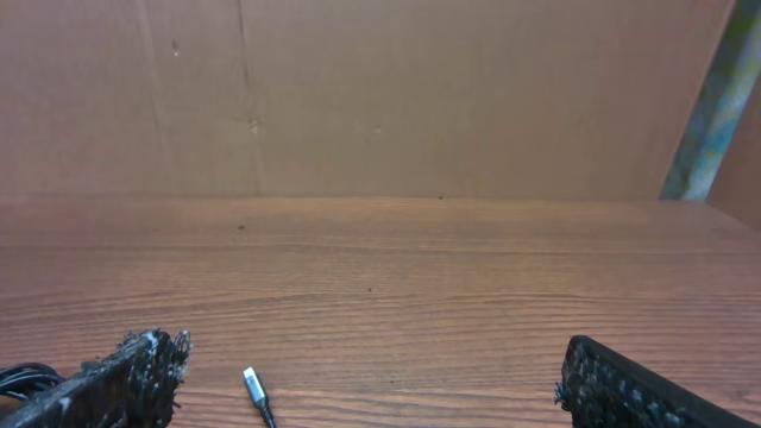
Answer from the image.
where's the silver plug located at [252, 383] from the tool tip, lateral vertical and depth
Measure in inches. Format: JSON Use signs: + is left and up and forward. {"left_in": 3.8, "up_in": -6.9, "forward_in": 5.7}
